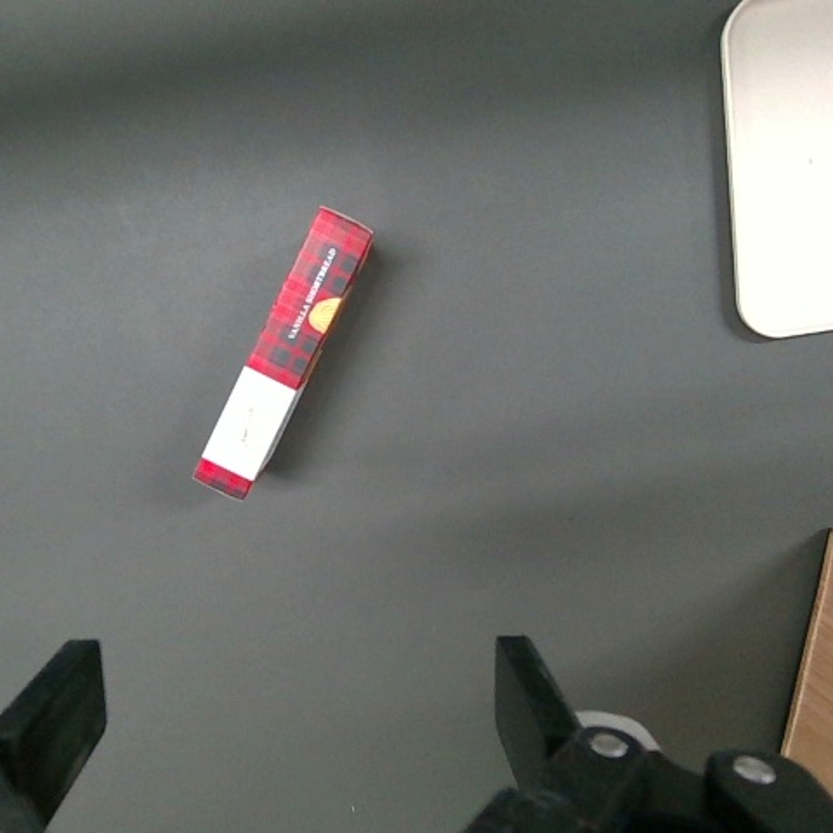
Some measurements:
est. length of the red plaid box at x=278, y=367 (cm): 21.3
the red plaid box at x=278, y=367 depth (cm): 46.2
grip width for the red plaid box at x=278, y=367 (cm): 4.2
